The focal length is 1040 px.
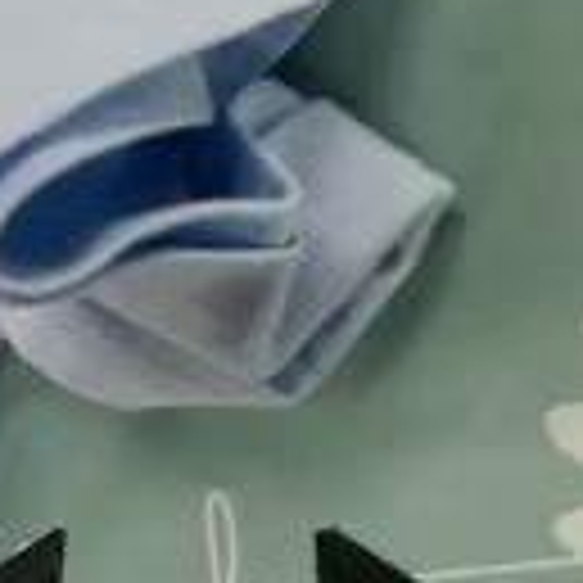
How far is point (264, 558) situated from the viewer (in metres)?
0.25

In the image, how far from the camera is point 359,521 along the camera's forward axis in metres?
0.23

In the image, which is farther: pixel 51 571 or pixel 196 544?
pixel 196 544

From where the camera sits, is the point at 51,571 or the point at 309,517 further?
the point at 309,517

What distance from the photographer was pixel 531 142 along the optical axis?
19.7 centimetres

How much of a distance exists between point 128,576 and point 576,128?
15.8 centimetres

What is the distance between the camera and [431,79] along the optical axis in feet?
0.66

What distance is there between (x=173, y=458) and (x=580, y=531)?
0.311 feet

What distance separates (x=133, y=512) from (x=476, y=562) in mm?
88

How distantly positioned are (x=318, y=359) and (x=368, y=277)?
0.02 metres

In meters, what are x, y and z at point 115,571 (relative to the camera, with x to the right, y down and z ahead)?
(-0.047, 0.075, 0.269)

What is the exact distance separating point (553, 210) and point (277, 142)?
55 millimetres

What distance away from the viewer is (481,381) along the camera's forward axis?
0.693 ft

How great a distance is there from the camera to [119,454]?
0.843 ft

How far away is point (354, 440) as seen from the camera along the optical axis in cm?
22.7

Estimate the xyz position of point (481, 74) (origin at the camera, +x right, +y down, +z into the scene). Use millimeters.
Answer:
(34, -39, 196)

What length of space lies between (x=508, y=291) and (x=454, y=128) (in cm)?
3.3

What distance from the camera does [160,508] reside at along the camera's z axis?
10.08 inches

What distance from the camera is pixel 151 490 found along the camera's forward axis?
25.6 centimetres

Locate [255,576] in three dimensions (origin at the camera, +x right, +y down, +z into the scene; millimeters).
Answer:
(-9, 69, 249)
